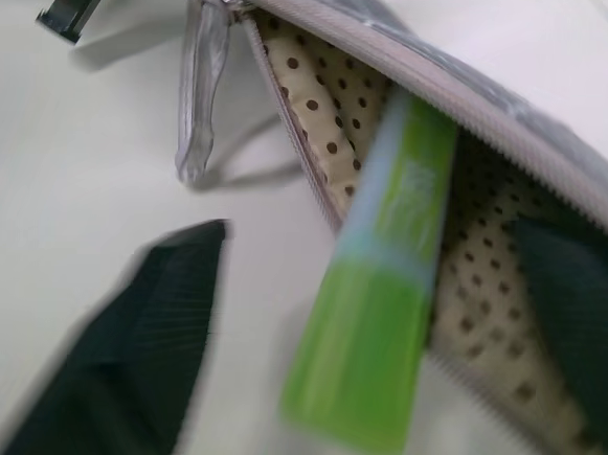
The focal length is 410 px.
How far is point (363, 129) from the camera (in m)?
0.117
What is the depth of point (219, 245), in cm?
9.3
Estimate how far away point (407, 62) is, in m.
0.085
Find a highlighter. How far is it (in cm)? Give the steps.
Location: (381, 278)
Endpoints: (333, 259), (434, 284)
Size in pixels = √((434 - 333)² + (284 - 259)²) = 104 px
Physical size ≈ 2.3 cm
Distance = focal length · physical size / size in pixels = 410 · 2.3 / 104 = 9.1 cm
